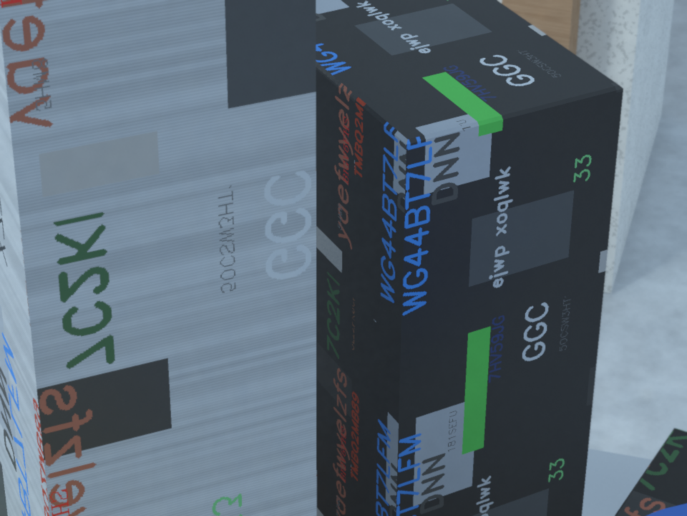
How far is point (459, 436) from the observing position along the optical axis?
49.9 centimetres

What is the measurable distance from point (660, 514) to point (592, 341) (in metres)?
0.067

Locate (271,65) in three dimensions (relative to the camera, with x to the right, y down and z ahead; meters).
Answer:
(-0.014, -0.037, 0.354)

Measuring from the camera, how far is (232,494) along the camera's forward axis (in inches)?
15.92

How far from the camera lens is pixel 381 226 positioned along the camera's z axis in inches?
18.31

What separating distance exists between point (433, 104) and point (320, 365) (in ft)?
0.324

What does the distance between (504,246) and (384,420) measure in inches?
2.30

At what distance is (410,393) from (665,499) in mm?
160

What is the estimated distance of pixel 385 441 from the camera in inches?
19.53

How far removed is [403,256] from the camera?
458 millimetres

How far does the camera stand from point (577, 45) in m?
2.265

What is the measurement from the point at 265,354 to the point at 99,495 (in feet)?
0.150

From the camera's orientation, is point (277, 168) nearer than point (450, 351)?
Yes

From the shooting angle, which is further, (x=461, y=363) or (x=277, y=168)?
(x=461, y=363)

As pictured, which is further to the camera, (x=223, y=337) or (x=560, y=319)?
(x=560, y=319)

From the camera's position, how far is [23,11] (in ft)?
1.074

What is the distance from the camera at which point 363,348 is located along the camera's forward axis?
1.619 ft

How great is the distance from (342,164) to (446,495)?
98 mm

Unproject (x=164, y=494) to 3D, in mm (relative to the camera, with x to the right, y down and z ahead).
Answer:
(-38, 50, 397)

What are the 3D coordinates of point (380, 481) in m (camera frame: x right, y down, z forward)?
(0.010, 0.061, 0.506)

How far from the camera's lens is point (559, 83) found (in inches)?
18.38
